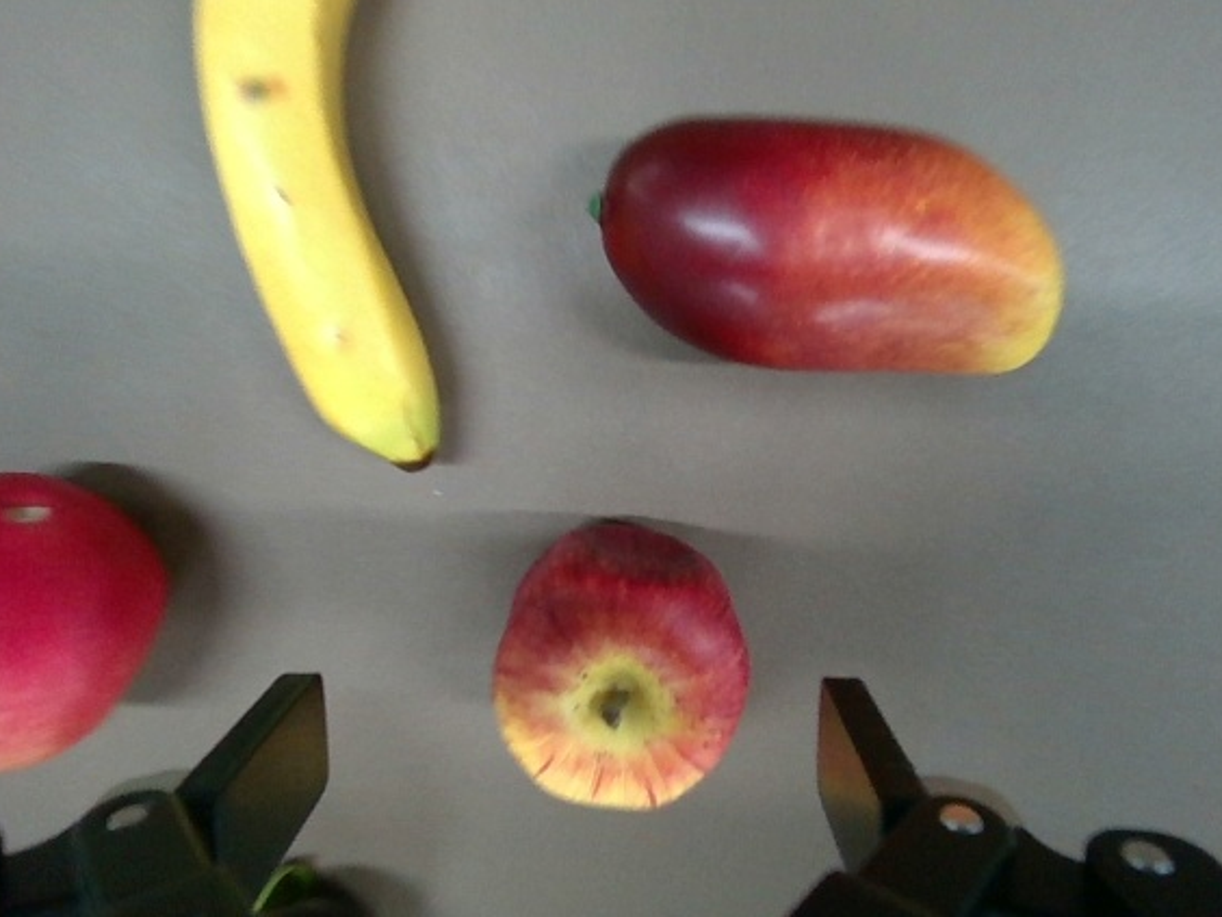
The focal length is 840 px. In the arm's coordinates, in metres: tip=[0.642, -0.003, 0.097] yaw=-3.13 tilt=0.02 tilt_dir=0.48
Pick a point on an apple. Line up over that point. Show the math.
Apple: pixel (620, 662)
Spot straight below the gripper: (585, 645)
Offset right in the picture ~ 0.009 m
Offset up in the picture ~ -0.004 m
Picture right, in the arm's axes = (cos(yaw), sin(yaw)) = (cos(-3.13), sin(-3.13)) = (-1.000, -0.012)
Picture up, in the arm's axes = (-sin(yaw), cos(yaw)) = (0.012, -1.000)
Move = offset right * picture right + offset up * picture up = 0.009 * (-1.000, -0.012) + (-0.004) * (0.012, -1.000) = (-0.009, 0.004) m
Target = tip + move = (0.642, -0.003) + (-0.009, 0.004) = (0.633, 0.001) m
Length of the move = sqrt((-0.009)**2 + 0.004**2) = 0.010 m
Lined up already (within 0.02 m)? 0.010 < 0.02, so yes
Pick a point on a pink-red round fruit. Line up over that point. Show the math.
Pink-red round fruit: pixel (22, 625)
Spot straight below the gripper: (585, 645)
Offset right in the picture ~ -0.142 m
Offset up in the picture ~ 0.006 m
Picture right, in the arm's axes = (cos(yaw), sin(yaw)) = (cos(-3.13), sin(-3.13)) = (-1.000, -0.012)
Picture up, in the arm's axes = (-sin(yaw), cos(yaw)) = (0.012, -1.000)
Move = offset right * picture right + offset up * picture up = -0.142 * (-1.000, -0.012) + 0.006 * (0.012, -1.000) = (0.142, -0.004) m
Target = tip + move = (0.642, -0.003) + (0.142, -0.004) = (0.784, -0.007) m
Length of the move = sqrt(0.142**2 + (-0.004)**2) = 0.142 m
Lined up already (within 0.02 m)? 0.142 >= 0.02, so no
